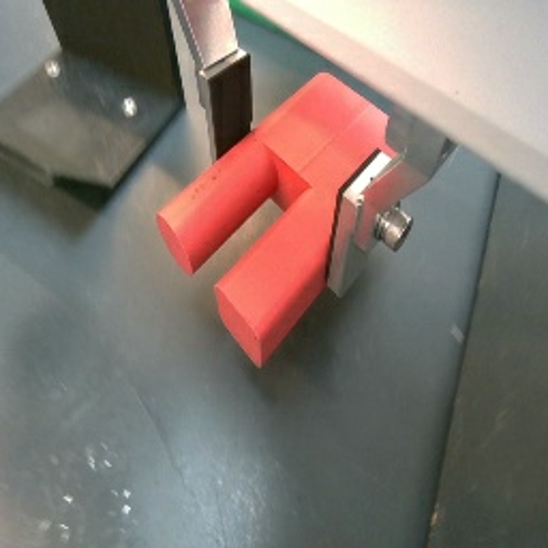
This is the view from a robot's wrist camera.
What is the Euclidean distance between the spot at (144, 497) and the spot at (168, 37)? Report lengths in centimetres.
19.6 cm
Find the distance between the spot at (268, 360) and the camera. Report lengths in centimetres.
16.2 cm
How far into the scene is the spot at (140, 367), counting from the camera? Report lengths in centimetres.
16.1 cm
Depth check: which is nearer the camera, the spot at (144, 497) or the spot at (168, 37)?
the spot at (144, 497)
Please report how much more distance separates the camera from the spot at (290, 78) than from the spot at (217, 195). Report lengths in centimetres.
11.1 cm
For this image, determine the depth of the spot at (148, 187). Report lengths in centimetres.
21.1 cm
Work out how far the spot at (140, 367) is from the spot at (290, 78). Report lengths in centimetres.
19.3 cm
